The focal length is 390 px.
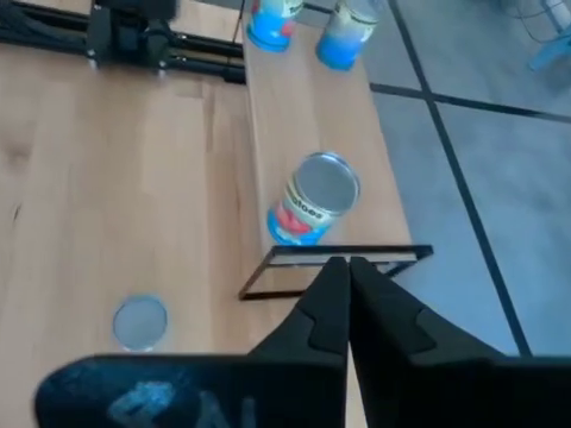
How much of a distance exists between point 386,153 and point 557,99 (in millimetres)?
2984

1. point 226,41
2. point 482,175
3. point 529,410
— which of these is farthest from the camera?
point 482,175

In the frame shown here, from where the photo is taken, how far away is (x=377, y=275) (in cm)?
9.1

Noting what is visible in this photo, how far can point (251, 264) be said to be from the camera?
0.57 metres

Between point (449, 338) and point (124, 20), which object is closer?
point (449, 338)

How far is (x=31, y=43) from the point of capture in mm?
609

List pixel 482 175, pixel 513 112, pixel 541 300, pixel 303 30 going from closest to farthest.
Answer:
pixel 303 30
pixel 541 300
pixel 482 175
pixel 513 112

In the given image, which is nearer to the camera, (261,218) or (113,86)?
(261,218)

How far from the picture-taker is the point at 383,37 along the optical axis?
2369 millimetres

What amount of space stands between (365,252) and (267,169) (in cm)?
15.6

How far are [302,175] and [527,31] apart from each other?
355.1 cm

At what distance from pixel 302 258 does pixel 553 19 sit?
321.8 cm

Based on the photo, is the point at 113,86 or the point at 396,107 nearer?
the point at 113,86

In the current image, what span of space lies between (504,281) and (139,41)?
186.4cm

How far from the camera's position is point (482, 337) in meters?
1.64

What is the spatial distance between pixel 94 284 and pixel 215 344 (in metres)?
0.17

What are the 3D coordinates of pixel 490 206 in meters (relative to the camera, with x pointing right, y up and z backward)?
(1.109, 0.042, -2.016)

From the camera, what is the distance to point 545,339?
1.75 metres

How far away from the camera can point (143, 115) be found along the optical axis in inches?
24.61

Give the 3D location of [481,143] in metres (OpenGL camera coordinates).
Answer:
(1.164, 0.421, -2.218)

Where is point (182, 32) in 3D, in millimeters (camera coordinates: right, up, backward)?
(-191, 338, -717)

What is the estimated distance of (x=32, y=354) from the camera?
0.44m

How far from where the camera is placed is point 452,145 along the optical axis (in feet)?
6.96
